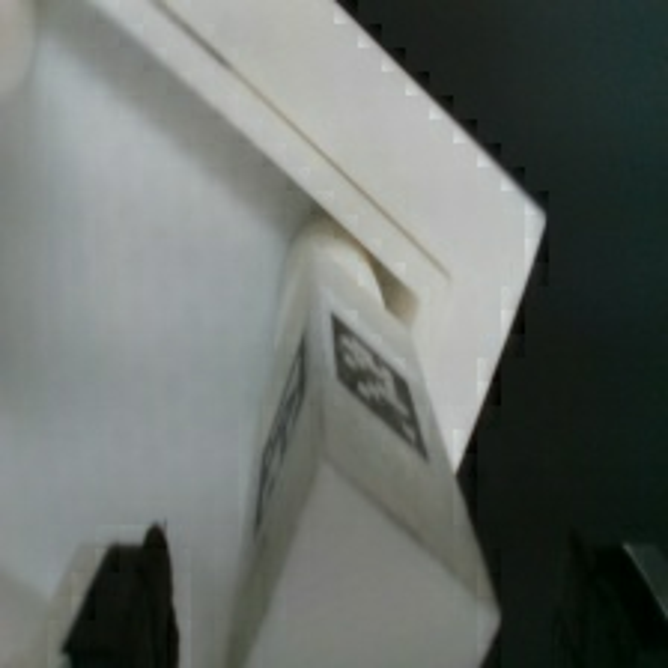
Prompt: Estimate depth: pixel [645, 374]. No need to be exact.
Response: Roughly 0.18 meters.

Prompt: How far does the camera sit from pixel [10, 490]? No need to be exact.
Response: Roughly 0.17 meters.

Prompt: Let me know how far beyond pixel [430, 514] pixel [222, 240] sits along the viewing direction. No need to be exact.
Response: Roughly 0.08 meters.

